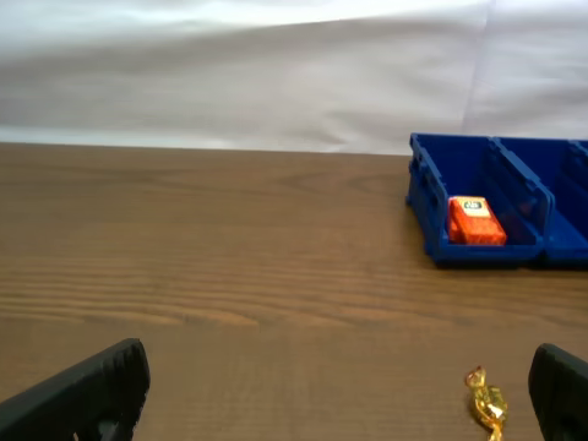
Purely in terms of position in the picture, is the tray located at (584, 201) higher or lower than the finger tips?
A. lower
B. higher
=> B. higher
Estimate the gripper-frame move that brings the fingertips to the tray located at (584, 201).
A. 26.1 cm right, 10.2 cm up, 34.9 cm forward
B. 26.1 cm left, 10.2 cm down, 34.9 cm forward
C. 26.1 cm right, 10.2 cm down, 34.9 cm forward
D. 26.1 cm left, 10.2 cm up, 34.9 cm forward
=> C. 26.1 cm right, 10.2 cm down, 34.9 cm forward
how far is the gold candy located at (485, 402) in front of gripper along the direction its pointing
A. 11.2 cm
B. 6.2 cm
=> A. 11.2 cm
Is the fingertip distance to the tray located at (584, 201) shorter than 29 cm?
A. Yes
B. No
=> B. No
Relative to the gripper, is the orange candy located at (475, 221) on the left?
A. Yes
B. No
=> B. No
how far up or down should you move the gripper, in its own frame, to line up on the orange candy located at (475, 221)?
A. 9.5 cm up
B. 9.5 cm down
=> B. 9.5 cm down
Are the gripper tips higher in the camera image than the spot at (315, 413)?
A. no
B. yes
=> B. yes
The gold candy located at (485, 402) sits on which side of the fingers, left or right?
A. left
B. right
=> B. right
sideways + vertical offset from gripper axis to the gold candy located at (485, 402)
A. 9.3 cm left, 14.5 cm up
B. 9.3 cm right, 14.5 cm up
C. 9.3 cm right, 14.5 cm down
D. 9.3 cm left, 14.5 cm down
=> C. 9.3 cm right, 14.5 cm down
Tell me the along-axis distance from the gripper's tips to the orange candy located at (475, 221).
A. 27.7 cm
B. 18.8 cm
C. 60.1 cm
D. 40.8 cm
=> A. 27.7 cm
